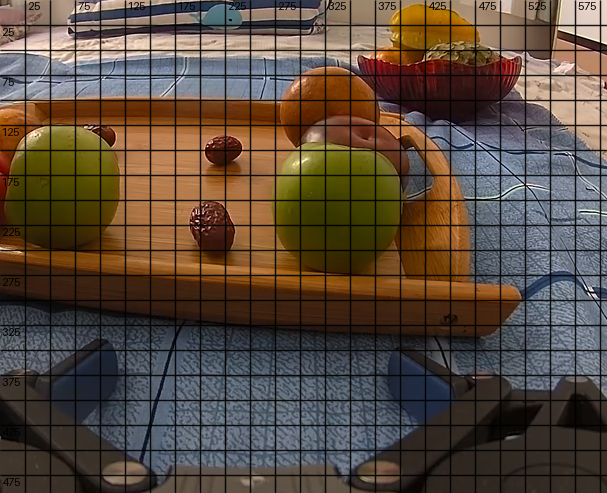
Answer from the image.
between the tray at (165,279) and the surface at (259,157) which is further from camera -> The surface at (259,157).
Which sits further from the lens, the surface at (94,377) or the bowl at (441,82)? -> The bowl at (441,82).
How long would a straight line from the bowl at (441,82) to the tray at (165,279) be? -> ~408 millimetres.
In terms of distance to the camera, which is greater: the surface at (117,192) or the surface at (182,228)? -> The surface at (182,228).
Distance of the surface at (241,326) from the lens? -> ~173 millimetres.
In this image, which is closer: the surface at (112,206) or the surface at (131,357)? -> The surface at (131,357).
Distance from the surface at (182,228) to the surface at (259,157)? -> ~105 millimetres.
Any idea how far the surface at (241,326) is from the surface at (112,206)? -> ~82 millimetres.
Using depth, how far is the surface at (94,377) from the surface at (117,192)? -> ~106 millimetres.
